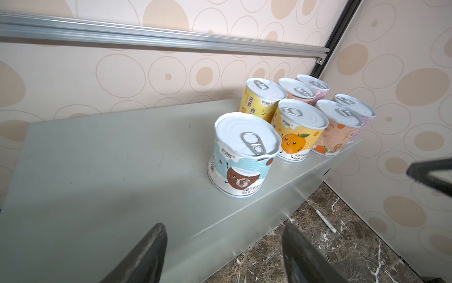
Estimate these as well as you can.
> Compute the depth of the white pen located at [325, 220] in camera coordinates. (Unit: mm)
576 mm.
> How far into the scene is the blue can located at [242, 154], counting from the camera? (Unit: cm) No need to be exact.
15 cm.
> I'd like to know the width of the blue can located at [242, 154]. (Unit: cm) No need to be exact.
6 cm.
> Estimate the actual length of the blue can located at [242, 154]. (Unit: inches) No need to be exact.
4 in.
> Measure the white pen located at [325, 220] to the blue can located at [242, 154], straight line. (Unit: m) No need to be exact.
0.61 m.
